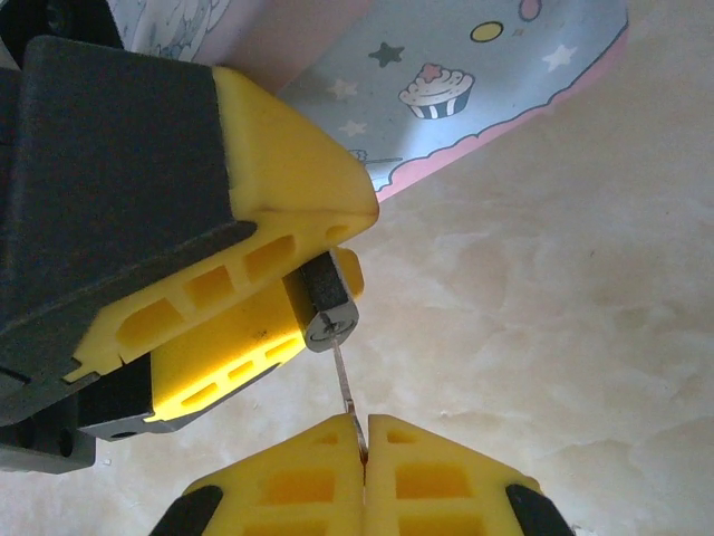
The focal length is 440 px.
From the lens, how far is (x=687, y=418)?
0.122m

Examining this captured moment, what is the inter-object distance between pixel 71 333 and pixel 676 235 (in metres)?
0.157

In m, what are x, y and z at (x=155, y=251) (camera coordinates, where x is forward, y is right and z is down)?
(0.062, -0.029, -0.003)

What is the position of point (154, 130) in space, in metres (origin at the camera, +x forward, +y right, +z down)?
(0.071, -0.033, -0.023)

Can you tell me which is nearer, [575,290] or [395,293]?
[575,290]

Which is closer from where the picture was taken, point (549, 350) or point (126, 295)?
point (126, 295)

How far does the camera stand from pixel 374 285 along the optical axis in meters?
0.179

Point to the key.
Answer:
(345, 385)

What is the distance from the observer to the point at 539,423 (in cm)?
14.0

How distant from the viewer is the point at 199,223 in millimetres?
66

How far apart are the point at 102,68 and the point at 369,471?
78 mm

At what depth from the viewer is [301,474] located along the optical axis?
0.071 metres

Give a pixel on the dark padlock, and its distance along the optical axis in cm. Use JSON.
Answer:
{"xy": [327, 299], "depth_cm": 9.2}

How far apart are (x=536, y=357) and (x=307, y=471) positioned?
3.92 inches

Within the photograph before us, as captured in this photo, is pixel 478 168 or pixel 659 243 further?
pixel 478 168

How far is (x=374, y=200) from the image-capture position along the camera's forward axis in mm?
96

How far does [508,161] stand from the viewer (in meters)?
0.164

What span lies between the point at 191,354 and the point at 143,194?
0.148 feet

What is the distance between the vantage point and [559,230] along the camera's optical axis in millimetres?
150
